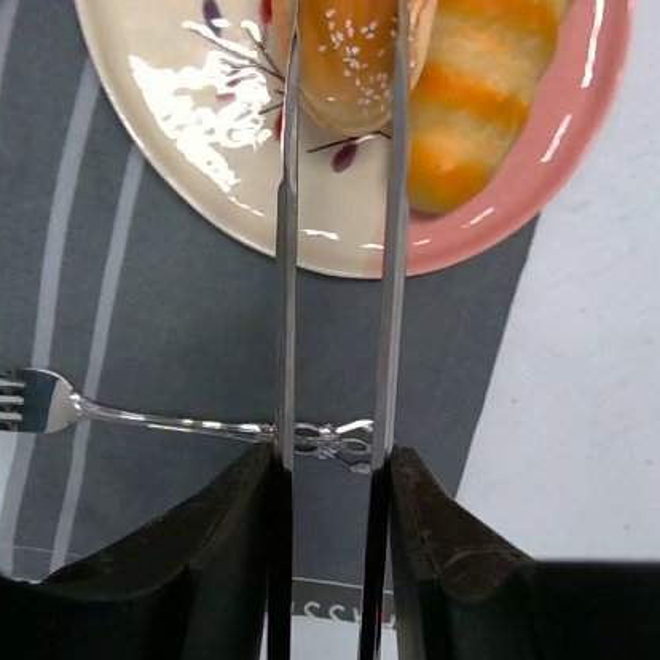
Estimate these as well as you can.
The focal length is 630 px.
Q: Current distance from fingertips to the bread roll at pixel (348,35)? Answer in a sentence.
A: I estimate 4.7in.
